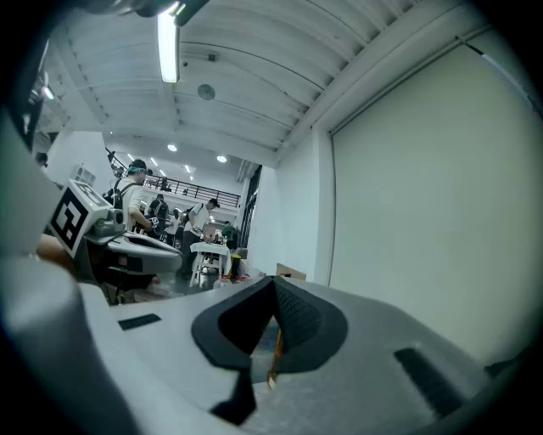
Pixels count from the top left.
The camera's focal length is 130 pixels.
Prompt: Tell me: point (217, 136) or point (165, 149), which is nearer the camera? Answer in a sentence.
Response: Between point (217, 136) and point (165, 149), the one closer to the camera is point (217, 136).

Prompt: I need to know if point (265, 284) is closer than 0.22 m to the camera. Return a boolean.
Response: True

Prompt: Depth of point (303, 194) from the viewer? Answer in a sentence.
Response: Point (303, 194) is at a depth of 1.40 m.

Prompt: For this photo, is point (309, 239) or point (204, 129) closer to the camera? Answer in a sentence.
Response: Comparing point (309, 239) and point (204, 129), the smaller distance from the camera belongs to point (309, 239).

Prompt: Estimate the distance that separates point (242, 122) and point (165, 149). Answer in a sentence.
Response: Measured point to point, point (242, 122) and point (165, 149) are 5.67 m apart.

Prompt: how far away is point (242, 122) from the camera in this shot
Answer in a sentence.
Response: Measured from the camera, point (242, 122) is 1.74 m away.

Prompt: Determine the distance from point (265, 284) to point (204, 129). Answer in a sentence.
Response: The segment joining point (265, 284) and point (204, 129) has a length of 2.62 m.

